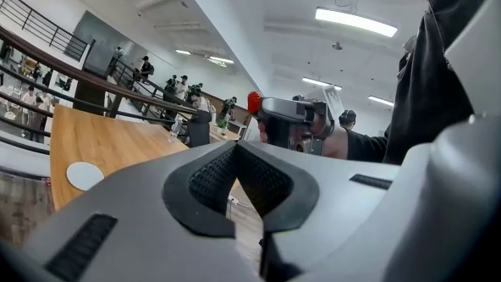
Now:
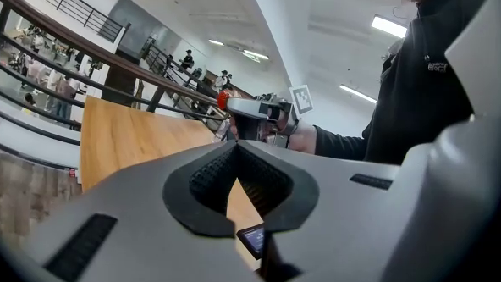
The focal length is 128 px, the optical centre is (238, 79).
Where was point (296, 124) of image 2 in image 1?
moved
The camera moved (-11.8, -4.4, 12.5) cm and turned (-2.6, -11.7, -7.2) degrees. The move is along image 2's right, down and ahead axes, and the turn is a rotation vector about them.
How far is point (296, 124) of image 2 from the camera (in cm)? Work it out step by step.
Same point in image 1: it moved, so can't triangulate
Estimated depth: about 25.8 cm
